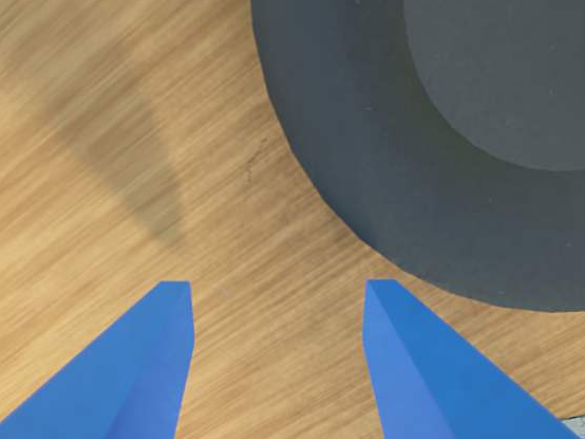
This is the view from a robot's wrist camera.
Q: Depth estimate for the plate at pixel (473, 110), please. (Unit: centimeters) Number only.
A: 11.2
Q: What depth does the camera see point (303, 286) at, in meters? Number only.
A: 0.131
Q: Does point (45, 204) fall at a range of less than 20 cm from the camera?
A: Yes.
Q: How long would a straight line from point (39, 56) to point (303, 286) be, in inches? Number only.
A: 3.5
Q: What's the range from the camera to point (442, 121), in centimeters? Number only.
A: 11.2
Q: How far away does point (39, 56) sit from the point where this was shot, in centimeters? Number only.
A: 11.0
